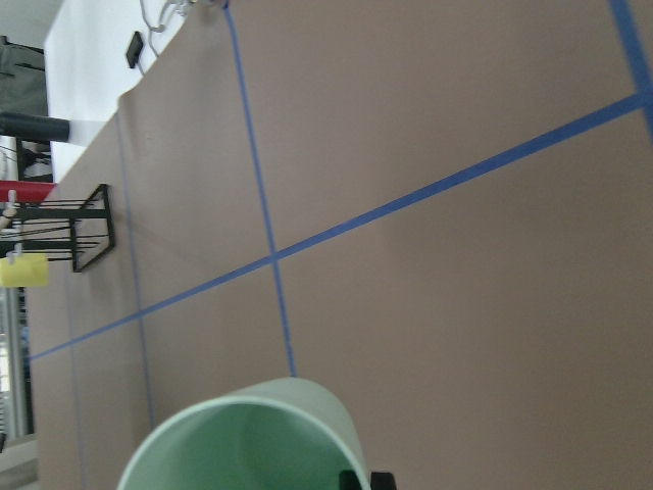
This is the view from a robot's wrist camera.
Question: At what distance from the camera does the surface at [252, 65] appear (centimetres)? A rough figure will do. Spell it out.
Answer: fifty-nine centimetres

Question: Which has more distance from the camera: the surface at [228, 81] or the surface at [120, 107]?
Answer: the surface at [120, 107]

Question: Work out whether the surface at [382, 417] or the surface at [213, 433] is the more distant one.
Answer: the surface at [382, 417]

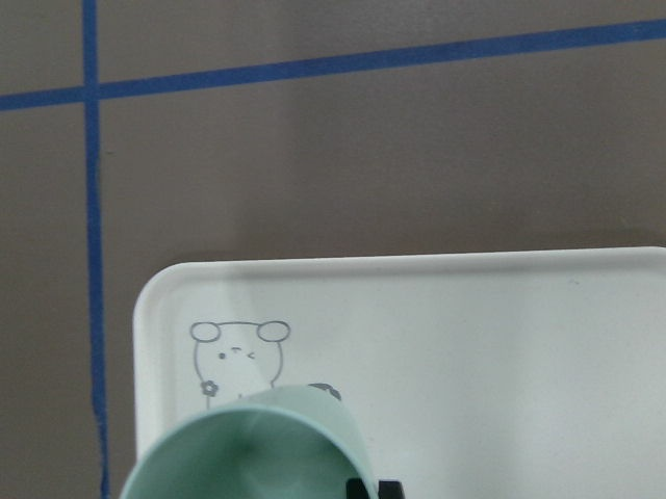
Question: At what distance from the camera does the surface at [495, 327] appear (centimetres)? A rough figure will do. Spell it out.
Answer: twenty-six centimetres

Question: Which has more distance from the camera: the surface at [619, 427] or the surface at [75, 418]?
Answer: the surface at [75, 418]

Question: Work out whether the surface at [637, 398] or the surface at [162, 74] is the more distant one.
Answer: the surface at [162, 74]

